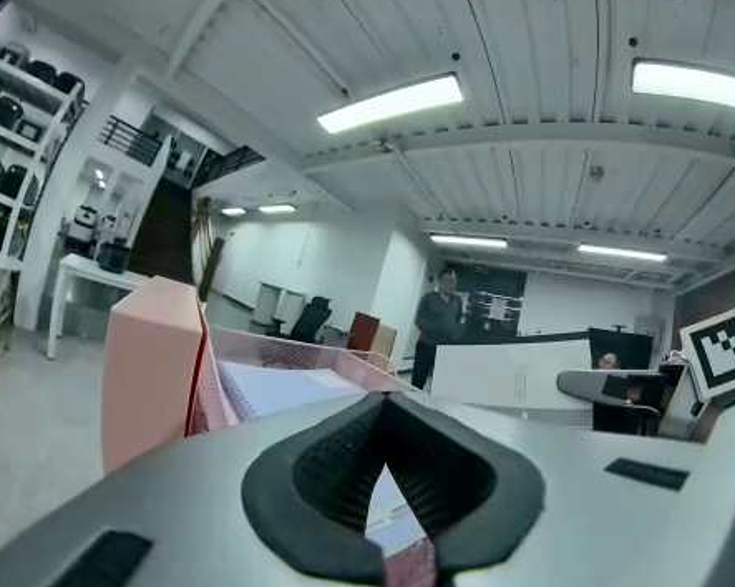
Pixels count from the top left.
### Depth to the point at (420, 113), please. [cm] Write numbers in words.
one hundred eighty-seven centimetres

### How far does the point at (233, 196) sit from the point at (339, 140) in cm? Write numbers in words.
three hundred fifty-six centimetres

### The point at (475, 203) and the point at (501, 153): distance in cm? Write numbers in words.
one hundred thirteen centimetres

